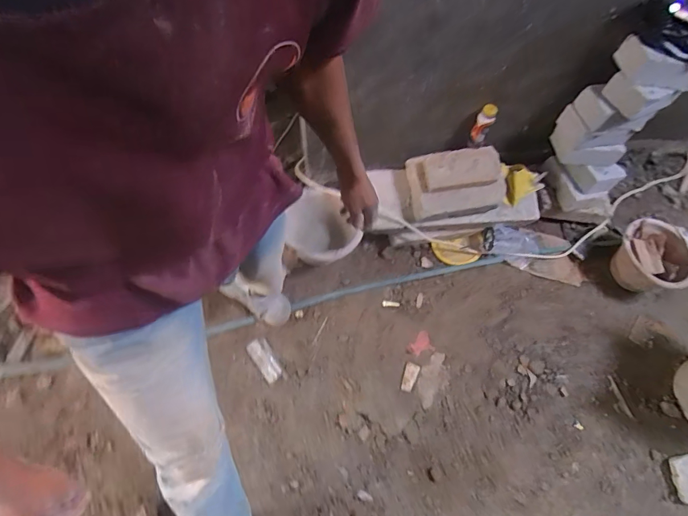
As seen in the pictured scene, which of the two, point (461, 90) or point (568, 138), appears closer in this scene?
point (461, 90)

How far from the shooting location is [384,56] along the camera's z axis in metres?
1.06

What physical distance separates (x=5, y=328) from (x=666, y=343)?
2166mm

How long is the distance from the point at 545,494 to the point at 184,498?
3.215 feet

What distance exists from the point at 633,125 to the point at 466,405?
1052 millimetres

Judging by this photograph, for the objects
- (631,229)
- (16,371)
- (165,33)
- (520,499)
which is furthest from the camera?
(631,229)

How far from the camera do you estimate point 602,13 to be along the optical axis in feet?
3.56

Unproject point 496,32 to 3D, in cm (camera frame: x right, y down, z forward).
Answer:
(40.9, -60.2, 109.5)

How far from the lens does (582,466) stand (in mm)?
1210

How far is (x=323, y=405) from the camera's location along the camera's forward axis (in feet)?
4.06

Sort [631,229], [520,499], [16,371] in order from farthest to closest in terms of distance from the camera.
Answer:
1. [631,229]
2. [16,371]
3. [520,499]

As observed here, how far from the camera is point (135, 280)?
0.46 m

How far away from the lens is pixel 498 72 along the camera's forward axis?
3.938ft

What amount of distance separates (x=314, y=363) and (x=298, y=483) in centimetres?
32.9

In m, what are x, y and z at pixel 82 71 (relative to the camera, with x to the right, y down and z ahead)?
(-0.110, -0.079, 0.188)

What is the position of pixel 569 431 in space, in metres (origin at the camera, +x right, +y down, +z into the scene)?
(0.706, 0.544, 1.260)

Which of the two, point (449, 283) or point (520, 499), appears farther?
point (449, 283)

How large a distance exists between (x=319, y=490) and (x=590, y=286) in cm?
117.7

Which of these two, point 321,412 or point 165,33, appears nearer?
point 165,33

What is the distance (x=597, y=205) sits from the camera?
5.250 ft

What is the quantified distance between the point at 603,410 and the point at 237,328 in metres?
1.21

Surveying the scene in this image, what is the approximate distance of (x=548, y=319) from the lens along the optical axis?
56.26 inches

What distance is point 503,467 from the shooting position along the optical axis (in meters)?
1.20
